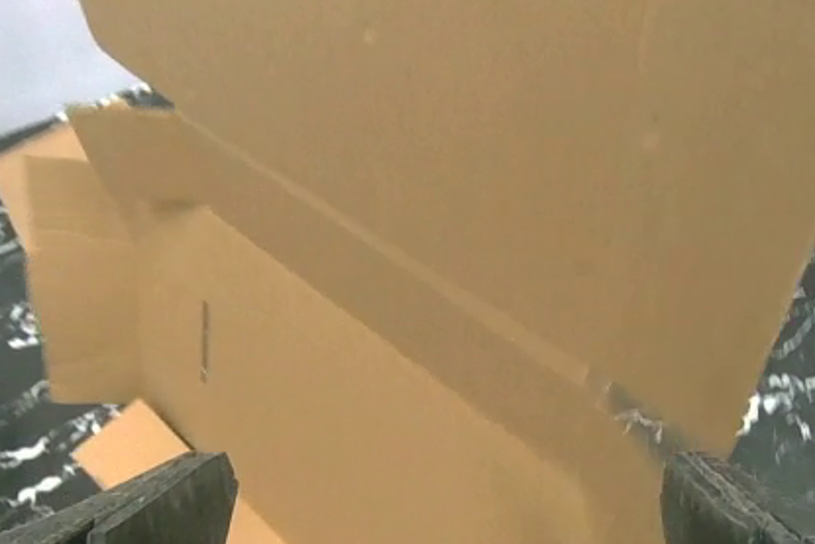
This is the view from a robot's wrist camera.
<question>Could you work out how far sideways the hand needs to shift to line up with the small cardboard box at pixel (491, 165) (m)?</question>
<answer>Should be 0.013 m to the right.</answer>
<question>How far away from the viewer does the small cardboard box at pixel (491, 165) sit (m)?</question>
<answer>Looks like 0.228 m.</answer>
